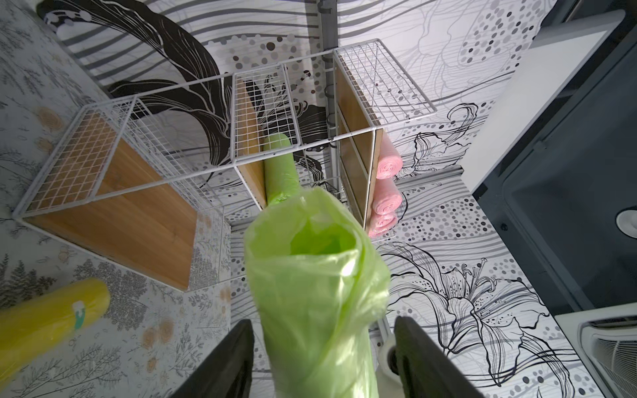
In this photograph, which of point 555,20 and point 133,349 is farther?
point 555,20

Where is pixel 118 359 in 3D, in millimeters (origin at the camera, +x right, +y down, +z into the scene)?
(-289, 211, 317)

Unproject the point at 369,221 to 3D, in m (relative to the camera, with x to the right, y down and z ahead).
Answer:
(0.090, 0.038, 0.434)

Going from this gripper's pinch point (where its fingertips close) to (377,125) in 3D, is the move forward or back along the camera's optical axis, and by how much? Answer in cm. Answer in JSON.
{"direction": "forward", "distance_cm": 17.5}

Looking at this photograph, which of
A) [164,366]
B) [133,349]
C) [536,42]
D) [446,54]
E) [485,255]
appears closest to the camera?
[133,349]

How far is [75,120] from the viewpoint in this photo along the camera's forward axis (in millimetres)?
326

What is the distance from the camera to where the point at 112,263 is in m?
0.339

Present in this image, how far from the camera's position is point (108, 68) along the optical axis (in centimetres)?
39.9

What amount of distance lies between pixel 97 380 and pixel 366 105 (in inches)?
18.76

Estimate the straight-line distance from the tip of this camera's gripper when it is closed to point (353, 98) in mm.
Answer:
292

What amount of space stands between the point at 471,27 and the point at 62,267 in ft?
2.641

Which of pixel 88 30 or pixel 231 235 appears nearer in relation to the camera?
pixel 88 30

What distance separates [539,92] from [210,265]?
1.112 meters

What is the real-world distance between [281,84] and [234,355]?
520 mm

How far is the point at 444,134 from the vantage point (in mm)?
744

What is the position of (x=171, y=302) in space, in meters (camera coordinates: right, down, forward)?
(-0.299, 0.190, 0.443)

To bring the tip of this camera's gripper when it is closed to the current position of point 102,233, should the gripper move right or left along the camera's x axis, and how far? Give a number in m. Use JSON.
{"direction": "left", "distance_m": 0.316}

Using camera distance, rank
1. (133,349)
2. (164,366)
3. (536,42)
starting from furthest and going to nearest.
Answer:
(536,42) > (164,366) > (133,349)

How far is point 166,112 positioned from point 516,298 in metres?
1.060

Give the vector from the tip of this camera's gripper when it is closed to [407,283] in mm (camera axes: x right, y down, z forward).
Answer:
(278, 203, 634)

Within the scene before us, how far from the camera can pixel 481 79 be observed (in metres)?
0.605

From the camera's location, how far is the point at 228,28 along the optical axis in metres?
0.400

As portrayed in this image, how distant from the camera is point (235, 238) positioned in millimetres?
854

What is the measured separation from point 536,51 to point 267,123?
71.7 centimetres

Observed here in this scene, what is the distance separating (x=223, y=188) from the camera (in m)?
0.710

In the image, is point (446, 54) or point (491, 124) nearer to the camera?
point (446, 54)

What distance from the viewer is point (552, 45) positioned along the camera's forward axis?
22.81 inches
